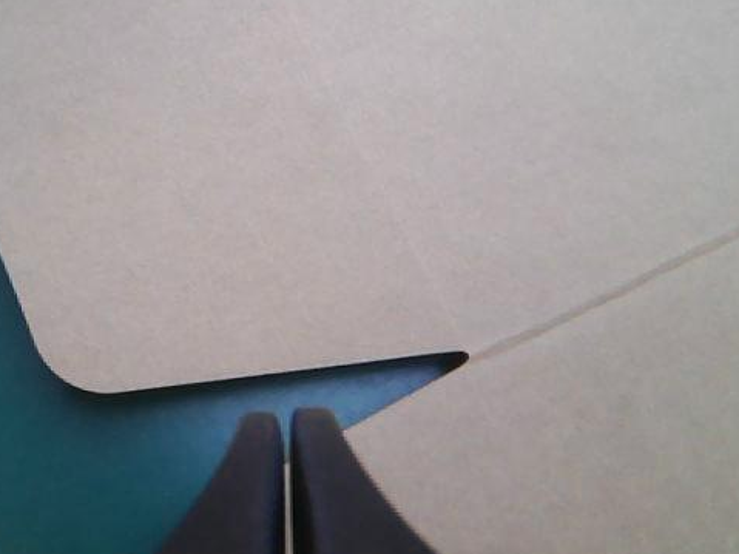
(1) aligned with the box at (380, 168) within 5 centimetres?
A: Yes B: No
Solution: A
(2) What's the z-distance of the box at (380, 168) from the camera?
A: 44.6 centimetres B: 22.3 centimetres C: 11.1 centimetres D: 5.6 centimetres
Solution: B
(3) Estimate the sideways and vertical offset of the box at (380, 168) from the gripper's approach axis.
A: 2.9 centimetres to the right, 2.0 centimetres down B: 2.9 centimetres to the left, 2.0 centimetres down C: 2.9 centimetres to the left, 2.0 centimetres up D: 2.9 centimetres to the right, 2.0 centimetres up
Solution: D
